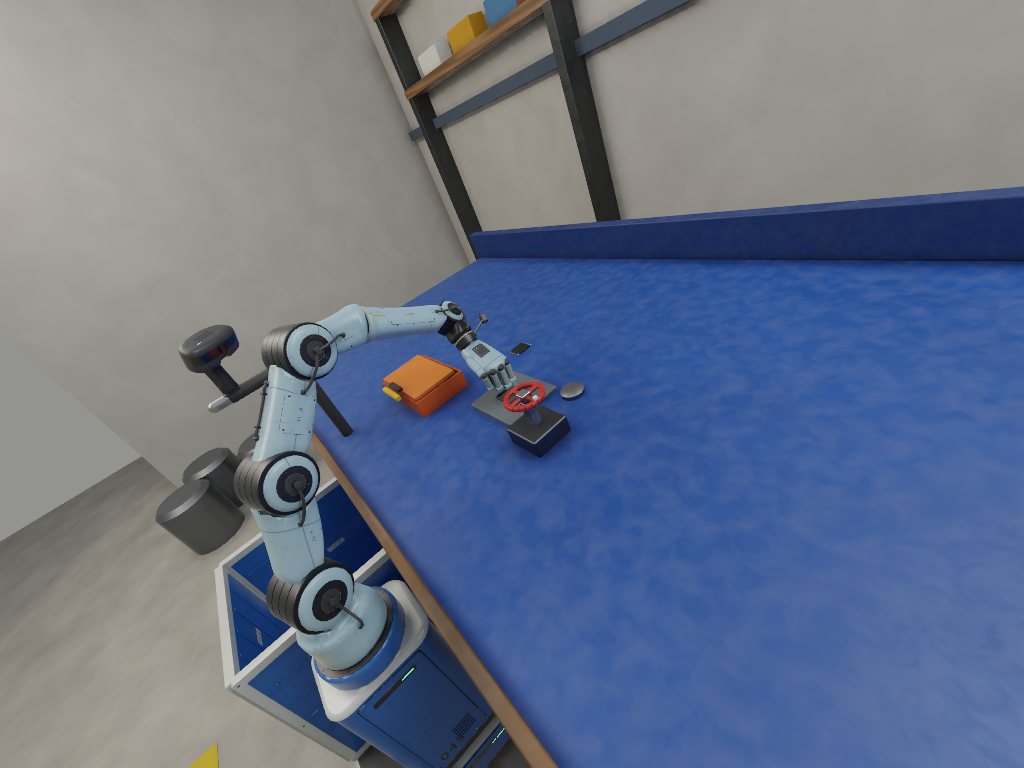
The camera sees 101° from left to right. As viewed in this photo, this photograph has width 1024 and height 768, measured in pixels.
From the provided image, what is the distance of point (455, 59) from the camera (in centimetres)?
266.4

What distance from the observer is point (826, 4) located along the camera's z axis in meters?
1.452

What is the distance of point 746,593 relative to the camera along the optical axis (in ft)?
1.960

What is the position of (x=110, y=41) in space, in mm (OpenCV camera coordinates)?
(-2463, -2101, 2580)

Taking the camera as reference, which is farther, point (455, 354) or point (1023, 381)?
point (455, 354)

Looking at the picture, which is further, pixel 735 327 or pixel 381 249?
pixel 381 249

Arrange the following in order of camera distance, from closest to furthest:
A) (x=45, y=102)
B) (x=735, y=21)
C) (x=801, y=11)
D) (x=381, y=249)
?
(x=801, y=11) < (x=735, y=21) < (x=45, y=102) < (x=381, y=249)

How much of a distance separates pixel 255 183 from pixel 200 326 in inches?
45.47

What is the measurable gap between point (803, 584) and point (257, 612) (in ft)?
4.679

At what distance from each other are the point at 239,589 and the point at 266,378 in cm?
65.5

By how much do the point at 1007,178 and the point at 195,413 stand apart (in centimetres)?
460.7

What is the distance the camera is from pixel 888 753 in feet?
1.420

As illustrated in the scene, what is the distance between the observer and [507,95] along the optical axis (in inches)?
107.08

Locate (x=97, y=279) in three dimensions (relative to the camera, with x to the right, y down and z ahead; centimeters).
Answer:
(-274.7, -69.3, 278.8)

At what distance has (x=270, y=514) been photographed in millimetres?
764

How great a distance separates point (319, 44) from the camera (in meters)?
3.203

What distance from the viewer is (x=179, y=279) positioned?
3037 mm

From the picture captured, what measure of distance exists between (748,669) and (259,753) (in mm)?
1779

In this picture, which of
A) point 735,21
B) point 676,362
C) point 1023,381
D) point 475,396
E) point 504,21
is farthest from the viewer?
point 504,21

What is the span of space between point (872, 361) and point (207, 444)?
13.432ft

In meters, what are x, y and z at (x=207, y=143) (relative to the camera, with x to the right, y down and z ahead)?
(-2.139, -1.689, 2.955)

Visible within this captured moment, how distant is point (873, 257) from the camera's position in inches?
43.94

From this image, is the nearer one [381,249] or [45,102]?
[45,102]
